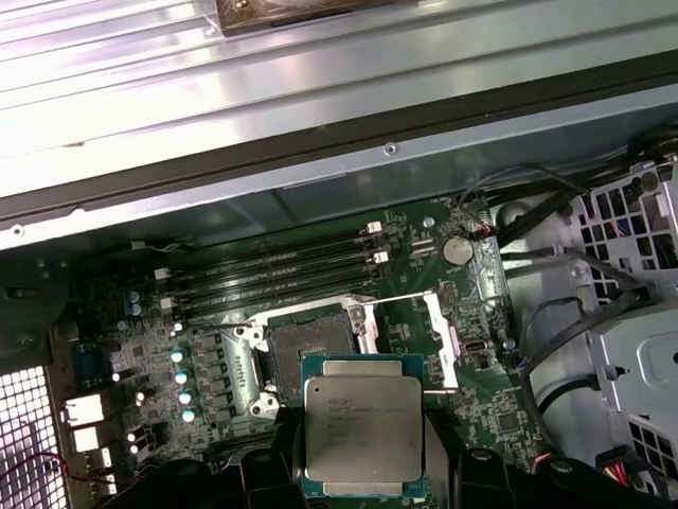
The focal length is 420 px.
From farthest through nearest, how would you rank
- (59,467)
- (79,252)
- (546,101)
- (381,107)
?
1. (381,107)
2. (59,467)
3. (79,252)
4. (546,101)

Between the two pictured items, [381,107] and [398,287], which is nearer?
[398,287]

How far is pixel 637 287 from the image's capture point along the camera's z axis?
0.237 metres

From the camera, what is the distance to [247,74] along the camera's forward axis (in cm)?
32.8

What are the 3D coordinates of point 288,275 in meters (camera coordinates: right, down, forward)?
(-0.035, 0.010, 0.295)

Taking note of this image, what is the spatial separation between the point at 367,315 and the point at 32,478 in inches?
8.64

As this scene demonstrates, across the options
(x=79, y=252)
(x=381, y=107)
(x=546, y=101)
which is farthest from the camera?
(x=381, y=107)

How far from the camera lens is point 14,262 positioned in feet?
0.691

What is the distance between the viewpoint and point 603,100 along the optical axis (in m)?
0.149

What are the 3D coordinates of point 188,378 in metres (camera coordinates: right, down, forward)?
(-0.105, 0.082, 0.290)

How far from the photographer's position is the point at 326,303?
0.293 m

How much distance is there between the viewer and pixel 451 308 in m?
0.293

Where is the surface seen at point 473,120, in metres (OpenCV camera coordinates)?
(0.048, -0.050, 0.149)

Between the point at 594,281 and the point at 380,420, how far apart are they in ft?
0.737

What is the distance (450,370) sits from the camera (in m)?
0.283

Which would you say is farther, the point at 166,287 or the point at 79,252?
the point at 166,287

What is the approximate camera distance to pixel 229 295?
29.5 centimetres

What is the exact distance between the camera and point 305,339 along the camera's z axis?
11.45 inches

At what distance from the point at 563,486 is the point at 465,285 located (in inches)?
8.14

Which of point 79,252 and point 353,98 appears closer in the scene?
point 79,252

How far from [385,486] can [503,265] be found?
20.6 centimetres

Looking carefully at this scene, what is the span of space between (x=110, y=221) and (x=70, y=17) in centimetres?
28.8

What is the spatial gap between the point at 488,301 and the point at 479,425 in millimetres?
86
